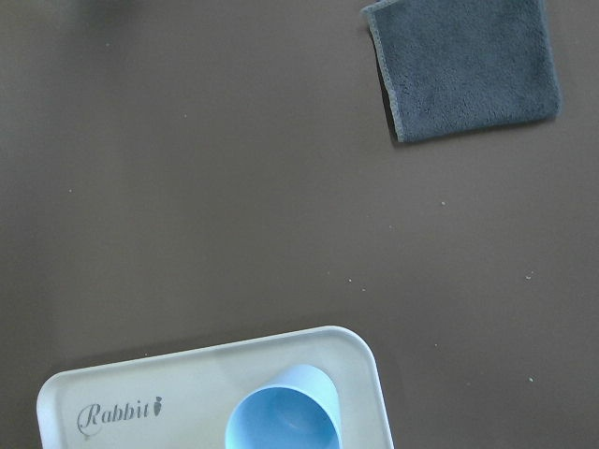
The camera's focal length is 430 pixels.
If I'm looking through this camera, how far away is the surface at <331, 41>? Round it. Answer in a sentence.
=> The surface at <331, 41> sits about 36 centimeters away.
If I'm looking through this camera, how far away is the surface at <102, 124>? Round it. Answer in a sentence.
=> The surface at <102, 124> sits about 40 centimeters away.
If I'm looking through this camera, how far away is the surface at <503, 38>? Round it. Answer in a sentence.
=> The surface at <503, 38> sits about 33 centimeters away.
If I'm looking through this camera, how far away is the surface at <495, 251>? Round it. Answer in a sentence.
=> The surface at <495, 251> sits about 33 centimeters away.
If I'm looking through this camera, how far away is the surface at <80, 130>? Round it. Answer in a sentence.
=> The surface at <80, 130> sits about 40 centimeters away.
